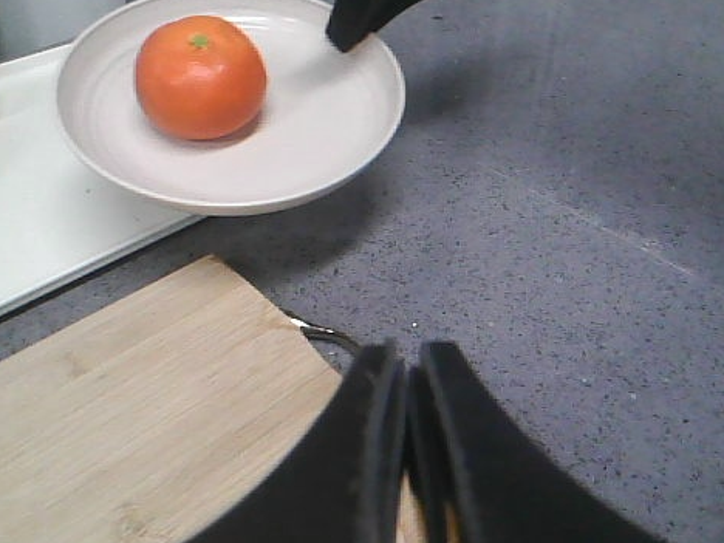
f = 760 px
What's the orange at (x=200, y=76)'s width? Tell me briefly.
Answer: I'd put it at 0.071 m.
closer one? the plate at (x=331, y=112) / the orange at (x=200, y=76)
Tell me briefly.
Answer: the orange
